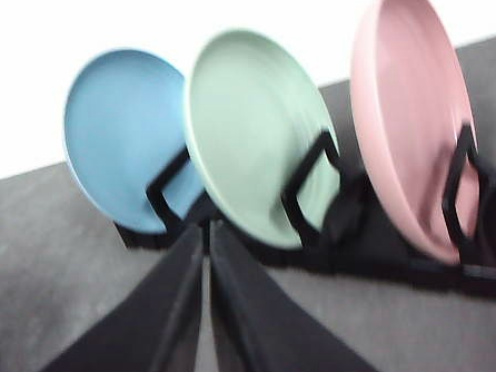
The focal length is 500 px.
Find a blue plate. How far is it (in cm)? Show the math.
Pixel: (124, 131)
Opposite edges: (124, 50), (124, 225)
Span in the image = 225 - 50 = 175 px
True span ≈ 19.0 cm
Depth = focal length * true span / span in the image = 500 * 19.0 / 175 = 54.3 cm
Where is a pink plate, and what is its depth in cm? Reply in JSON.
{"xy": [408, 88], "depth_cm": 41.0}
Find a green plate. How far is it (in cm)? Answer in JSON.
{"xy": [255, 109], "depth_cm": 48.5}
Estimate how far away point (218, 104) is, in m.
0.445
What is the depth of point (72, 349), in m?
0.073
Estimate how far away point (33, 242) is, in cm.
65.7
